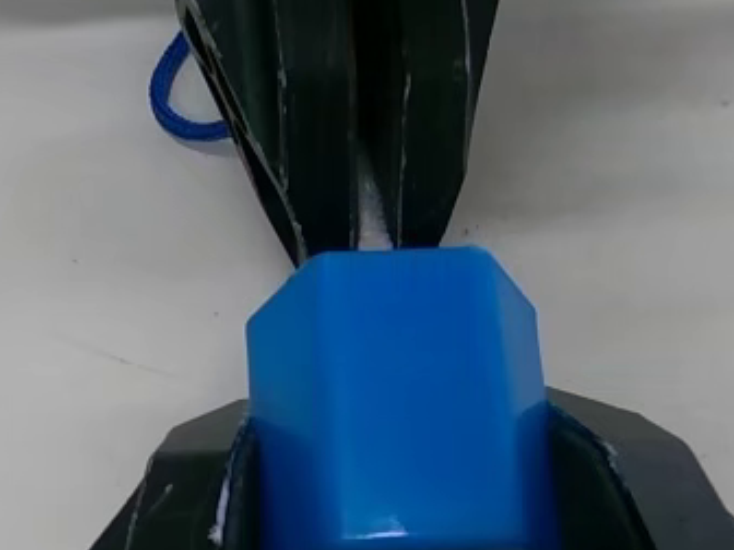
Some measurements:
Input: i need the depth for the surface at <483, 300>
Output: About 8.2 cm.
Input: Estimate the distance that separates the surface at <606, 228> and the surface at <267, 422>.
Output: It comes to 5.5 cm.
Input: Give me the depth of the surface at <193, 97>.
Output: 12.4 cm or so.
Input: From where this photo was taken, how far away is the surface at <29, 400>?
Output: Roughly 10.1 cm from the viewpoint.
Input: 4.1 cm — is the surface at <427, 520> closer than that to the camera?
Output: no
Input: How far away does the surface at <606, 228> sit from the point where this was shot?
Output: 11.5 cm or so.
